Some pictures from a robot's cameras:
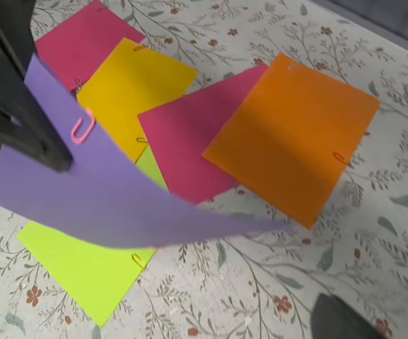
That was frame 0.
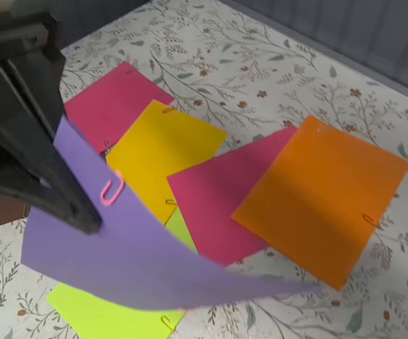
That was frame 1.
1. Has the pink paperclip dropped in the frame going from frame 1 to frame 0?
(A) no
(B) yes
A
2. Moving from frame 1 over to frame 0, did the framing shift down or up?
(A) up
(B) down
B
